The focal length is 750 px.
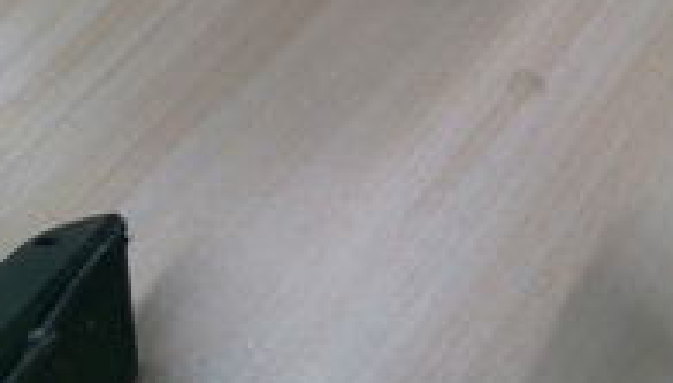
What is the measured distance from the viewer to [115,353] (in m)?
0.085

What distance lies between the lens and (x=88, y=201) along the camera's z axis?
0.378ft

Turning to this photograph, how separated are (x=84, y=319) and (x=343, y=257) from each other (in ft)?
0.140

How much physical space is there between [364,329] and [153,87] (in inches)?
2.15

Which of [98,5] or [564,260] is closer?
[564,260]

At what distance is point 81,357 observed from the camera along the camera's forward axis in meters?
0.077

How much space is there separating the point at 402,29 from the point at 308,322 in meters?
0.057

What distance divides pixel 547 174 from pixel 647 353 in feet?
0.102

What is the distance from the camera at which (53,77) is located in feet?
0.419

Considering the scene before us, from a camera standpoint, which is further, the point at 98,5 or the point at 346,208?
the point at 98,5

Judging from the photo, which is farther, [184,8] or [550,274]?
[184,8]

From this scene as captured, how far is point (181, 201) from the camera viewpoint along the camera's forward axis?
11.5cm

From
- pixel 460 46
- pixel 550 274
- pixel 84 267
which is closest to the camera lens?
pixel 84 267

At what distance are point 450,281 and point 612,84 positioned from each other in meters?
0.047

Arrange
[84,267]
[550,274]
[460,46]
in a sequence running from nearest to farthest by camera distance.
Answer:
[84,267] → [550,274] → [460,46]

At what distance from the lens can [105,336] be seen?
0.083 m

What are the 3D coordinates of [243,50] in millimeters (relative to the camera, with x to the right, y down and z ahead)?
(-16, -24, 130)

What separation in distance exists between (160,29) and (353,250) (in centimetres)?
5.5

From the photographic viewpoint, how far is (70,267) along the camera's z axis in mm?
78

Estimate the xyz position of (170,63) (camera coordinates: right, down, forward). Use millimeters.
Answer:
(-28, -22, 129)

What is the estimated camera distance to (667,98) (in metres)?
0.126

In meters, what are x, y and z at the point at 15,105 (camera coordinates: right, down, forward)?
(-0.053, -0.014, 0.125)

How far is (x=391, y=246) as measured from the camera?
0.365 ft
